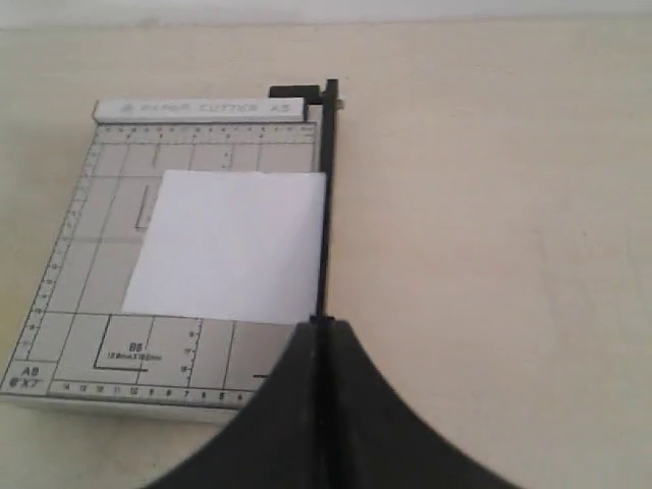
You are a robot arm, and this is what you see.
the paper @ (228,246) distance from viewpoint (mm) = 326
est. distance the paper @ (228,246) to pixel (225,269) (mm) = 17
greater camera distance (pixel (78,79), the blade @ (327,193)) = pixel (78,79)
pixel (364,116) camera depth (mm) = 424
